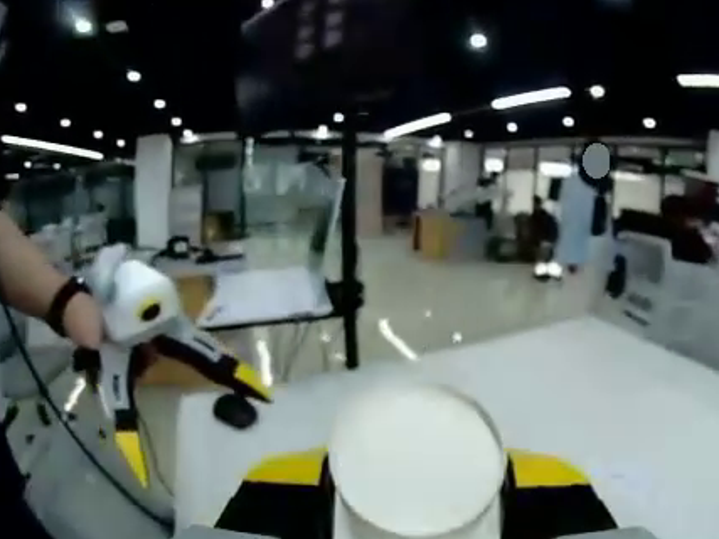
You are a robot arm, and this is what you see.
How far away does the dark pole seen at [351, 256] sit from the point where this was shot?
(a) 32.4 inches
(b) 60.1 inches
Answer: (a)
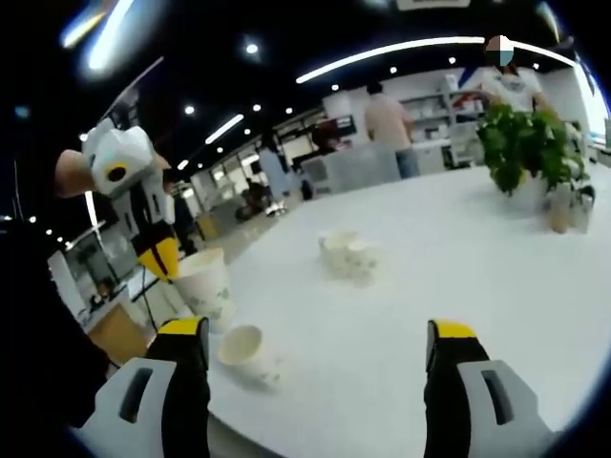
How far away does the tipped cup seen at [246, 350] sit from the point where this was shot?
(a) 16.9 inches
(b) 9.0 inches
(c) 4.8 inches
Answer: (b)
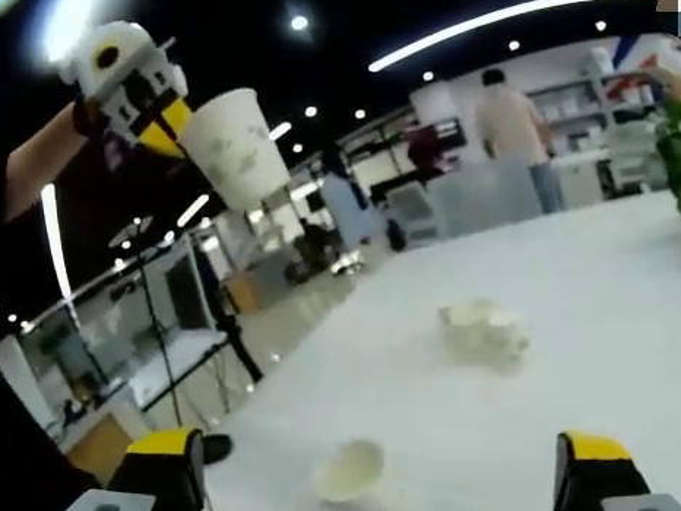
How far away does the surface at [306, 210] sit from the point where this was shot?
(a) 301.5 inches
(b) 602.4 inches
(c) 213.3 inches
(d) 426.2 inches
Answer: (c)
